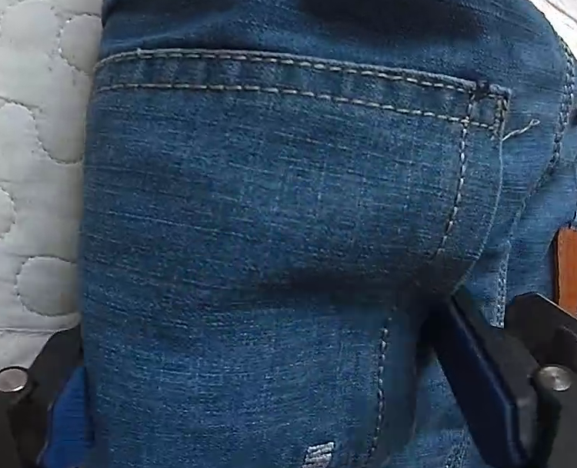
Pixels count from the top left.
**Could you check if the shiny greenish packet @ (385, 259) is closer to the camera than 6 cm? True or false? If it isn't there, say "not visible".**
not visible

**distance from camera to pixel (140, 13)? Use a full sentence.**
The image puts pixel (140, 13) at a depth of 8.7 cm.

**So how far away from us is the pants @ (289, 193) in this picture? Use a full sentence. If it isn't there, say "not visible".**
The estimated depth of the pants @ (289, 193) from the camera is 8.2 cm.

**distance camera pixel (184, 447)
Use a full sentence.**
The range from the camera to pixel (184, 447) is 8.5 cm.

